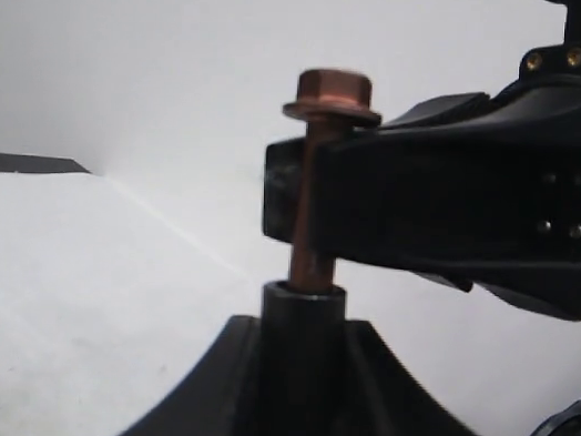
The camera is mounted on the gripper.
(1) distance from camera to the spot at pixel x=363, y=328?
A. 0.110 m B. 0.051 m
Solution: A. 0.110 m
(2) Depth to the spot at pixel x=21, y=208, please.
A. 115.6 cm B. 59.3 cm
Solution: B. 59.3 cm
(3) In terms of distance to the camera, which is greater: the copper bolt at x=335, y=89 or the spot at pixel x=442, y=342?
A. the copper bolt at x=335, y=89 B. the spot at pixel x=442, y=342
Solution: B. the spot at pixel x=442, y=342
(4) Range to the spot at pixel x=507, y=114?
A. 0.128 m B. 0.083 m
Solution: A. 0.128 m
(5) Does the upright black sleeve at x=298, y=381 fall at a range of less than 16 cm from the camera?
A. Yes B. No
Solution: A. Yes
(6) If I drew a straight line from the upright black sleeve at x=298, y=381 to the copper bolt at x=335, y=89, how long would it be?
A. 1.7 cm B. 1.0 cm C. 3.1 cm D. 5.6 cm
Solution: D. 5.6 cm
